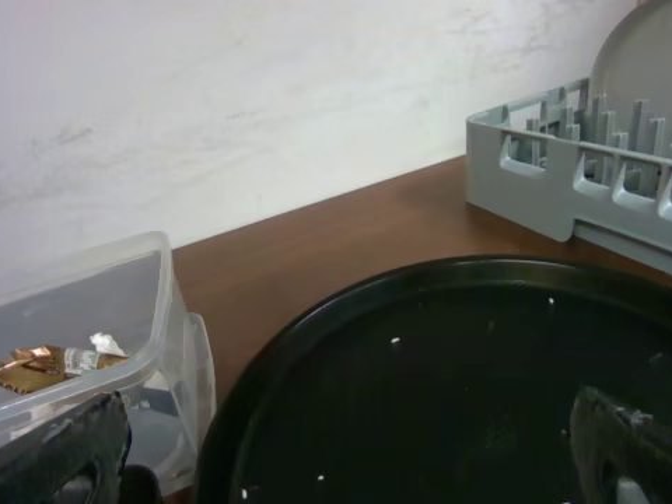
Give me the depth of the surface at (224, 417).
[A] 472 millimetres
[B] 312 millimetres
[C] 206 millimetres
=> B
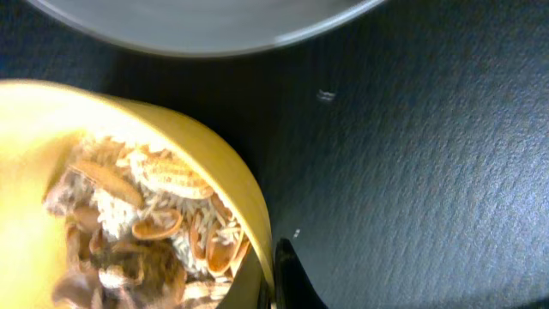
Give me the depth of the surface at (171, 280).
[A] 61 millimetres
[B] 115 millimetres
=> B
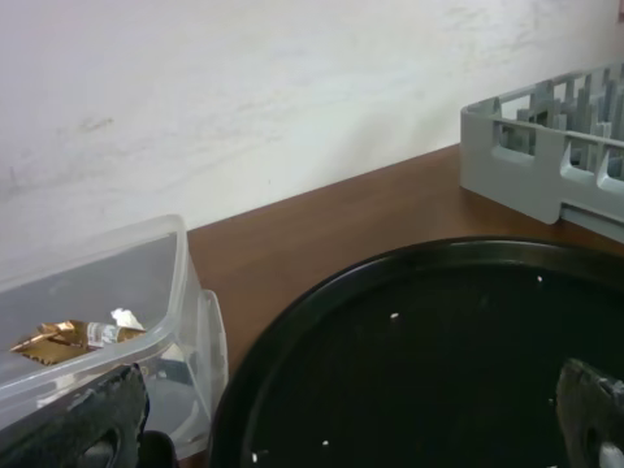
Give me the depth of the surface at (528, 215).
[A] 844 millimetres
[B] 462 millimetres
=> B
